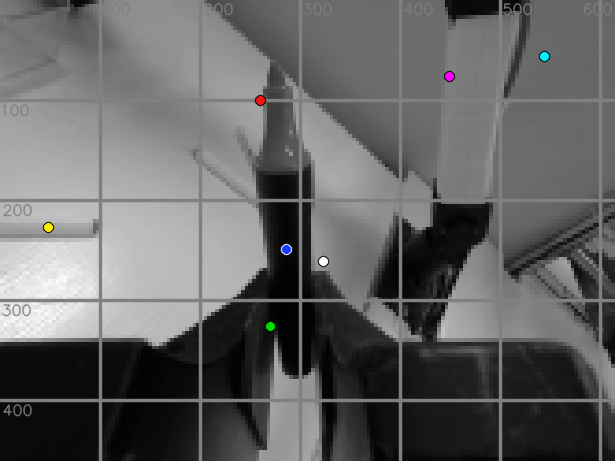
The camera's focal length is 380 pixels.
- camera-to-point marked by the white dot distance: 17.6 in.
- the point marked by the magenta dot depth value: 14.1 in.
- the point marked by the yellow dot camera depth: 10.8 in.
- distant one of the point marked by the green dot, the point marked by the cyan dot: The point marked by the cyan dot.
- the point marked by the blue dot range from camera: 4.4 in.
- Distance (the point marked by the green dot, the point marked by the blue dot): 1.1 in.
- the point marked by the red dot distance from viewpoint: 22.9 in.
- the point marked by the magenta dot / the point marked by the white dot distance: 9.2 in.
